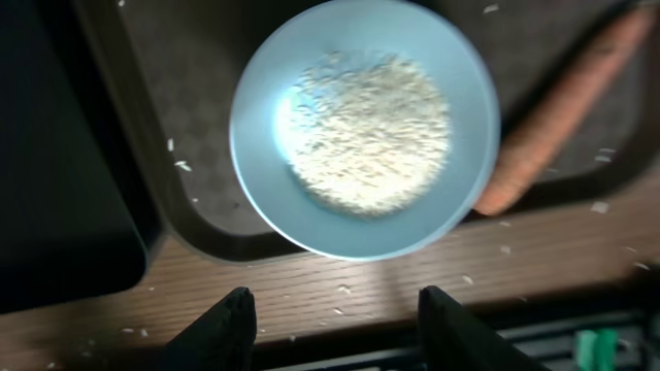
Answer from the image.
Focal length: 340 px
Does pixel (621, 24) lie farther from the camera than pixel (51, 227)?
no
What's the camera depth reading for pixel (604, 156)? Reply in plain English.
Estimated at 0.197m.
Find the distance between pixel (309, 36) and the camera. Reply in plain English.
It's 0.156m away.
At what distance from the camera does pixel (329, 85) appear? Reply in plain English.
The depth is 0.180m.
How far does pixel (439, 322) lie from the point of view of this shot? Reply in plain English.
0.074m.
